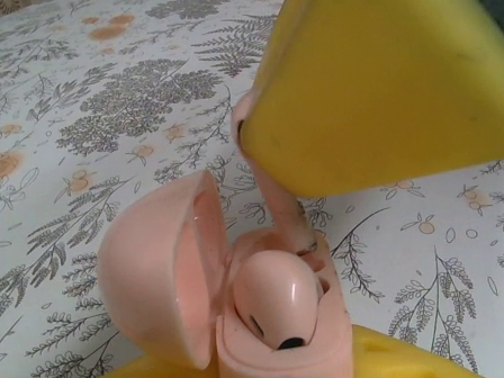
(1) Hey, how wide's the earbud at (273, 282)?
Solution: about 1.2 centimeters
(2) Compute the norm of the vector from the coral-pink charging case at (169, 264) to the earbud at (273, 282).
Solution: about 1.5 centimeters
